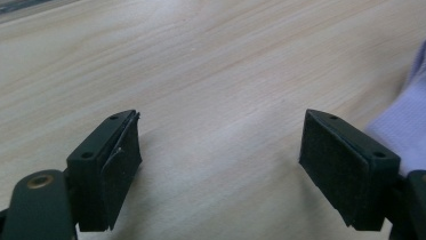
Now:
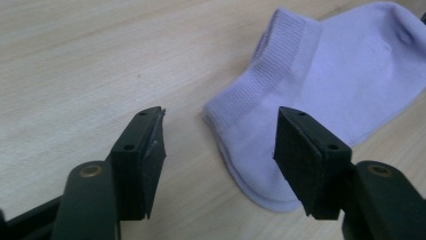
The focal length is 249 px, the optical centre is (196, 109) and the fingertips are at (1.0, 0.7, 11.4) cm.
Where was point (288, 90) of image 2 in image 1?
out of view
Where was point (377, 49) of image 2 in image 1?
out of view
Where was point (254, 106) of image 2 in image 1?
out of view
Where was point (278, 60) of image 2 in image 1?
out of view
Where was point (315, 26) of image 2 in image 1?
out of view
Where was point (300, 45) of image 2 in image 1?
out of view
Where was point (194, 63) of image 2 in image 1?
[337, 85]
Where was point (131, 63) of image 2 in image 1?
[274, 89]
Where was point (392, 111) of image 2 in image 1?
out of view
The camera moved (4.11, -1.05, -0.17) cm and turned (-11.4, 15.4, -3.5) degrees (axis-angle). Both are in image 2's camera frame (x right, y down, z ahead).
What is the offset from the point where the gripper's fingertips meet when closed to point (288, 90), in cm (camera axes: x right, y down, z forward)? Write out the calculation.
Same point in image 1: out of view, so can't triangulate
Depth ≈ 14.3 cm
Right of the camera = (x - centre x) · depth / focal length = (288 - 196) · 14.3 / 249 = 5.3 cm
Down from the camera = (y - centre y) · depth / focal length = (90 - 109) · 14.3 / 249 = -1.1 cm
From the fingertips = (right, down, depth) - fingertips = (5.3, -1.1, 14.3) - (1.0, 0.7, 11.4) = (4.3, -1.8, 2.9) cm
Is that point where the fingertips would close? no
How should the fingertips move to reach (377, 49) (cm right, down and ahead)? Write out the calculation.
Same point in image 1: out of view, so can't triangulate
Depth ≈ 18.7 cm
Right of the camera ≈ 13.8 cm
Down from the camera ≈ -4.6 cm
From the fingertips = (right, down, depth) - fingertips = (13.8, -4.6, 18.7) - (1.0, 0.7, 11.4) = (12.8, -5.3, 7.3) cm
Is that point where the fingertips would close? no
